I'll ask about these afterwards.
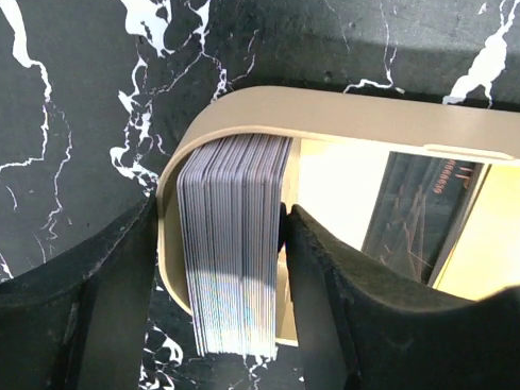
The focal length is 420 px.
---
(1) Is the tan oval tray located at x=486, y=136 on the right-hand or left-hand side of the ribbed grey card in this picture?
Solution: Right.
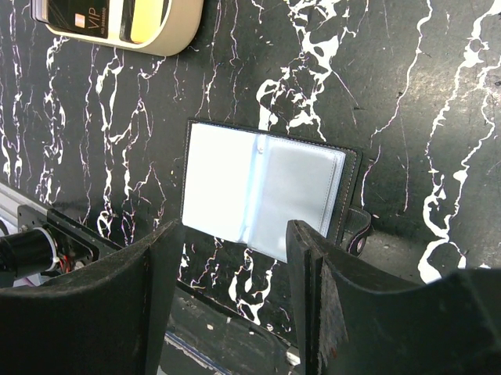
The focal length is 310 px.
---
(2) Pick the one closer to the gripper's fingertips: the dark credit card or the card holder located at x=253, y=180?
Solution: The card holder.
